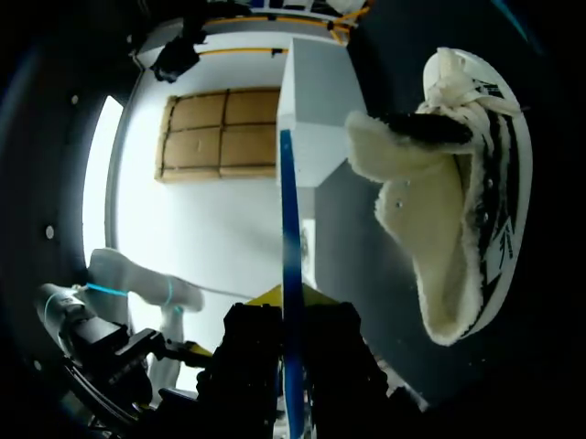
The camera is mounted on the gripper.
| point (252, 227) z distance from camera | 147.9 cm |
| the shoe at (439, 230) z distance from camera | 12.6 cm |
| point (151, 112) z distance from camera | 136.3 cm |
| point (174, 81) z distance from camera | 106.2 cm |
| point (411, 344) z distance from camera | 18.7 cm |
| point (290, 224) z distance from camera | 9.8 cm |
